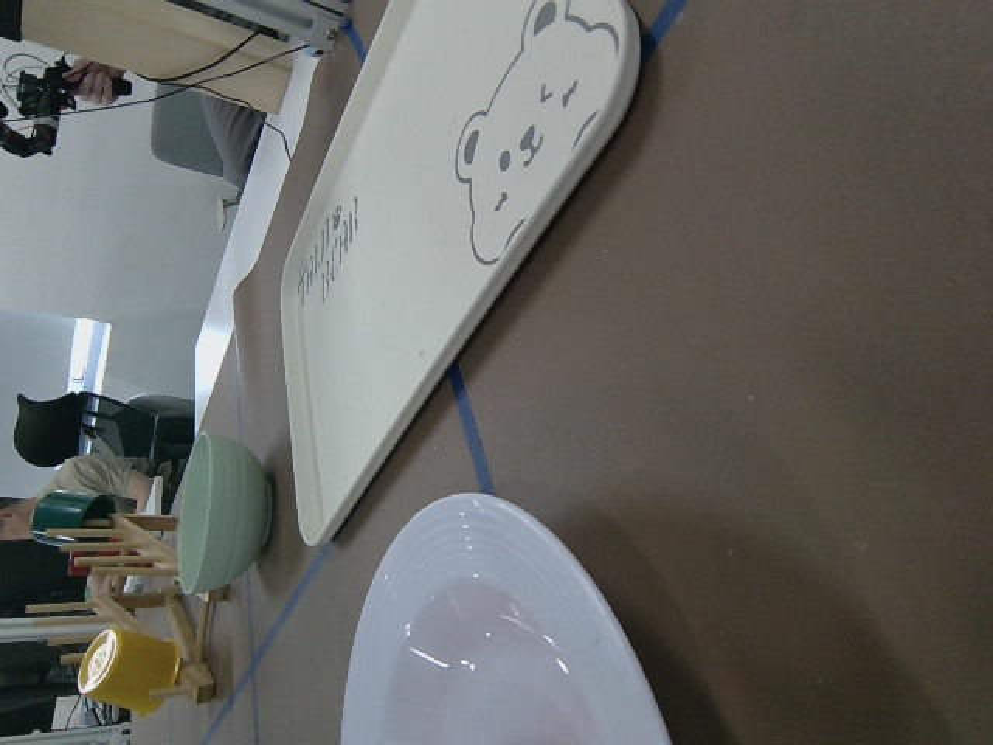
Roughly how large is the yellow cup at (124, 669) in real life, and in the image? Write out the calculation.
Real size ≈ 8.8 cm
Opposite edges: (85, 659), (173, 682)
Size in the image = sqrt((173 - 85)^2 + (682 - 659)^2) = 91 px
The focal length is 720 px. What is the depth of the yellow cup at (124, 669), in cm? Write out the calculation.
Distance from the camera = focal length * real size / size in the image = 720 * 8.8 / 91 = 69.6 cm
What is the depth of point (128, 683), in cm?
69.0
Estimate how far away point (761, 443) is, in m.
0.193
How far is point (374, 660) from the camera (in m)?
0.310
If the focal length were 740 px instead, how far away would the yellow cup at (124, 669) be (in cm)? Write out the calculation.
Distance from the camera = focal length * real size / size in the image = 740 * 8.8 / 91 = 71.6 cm
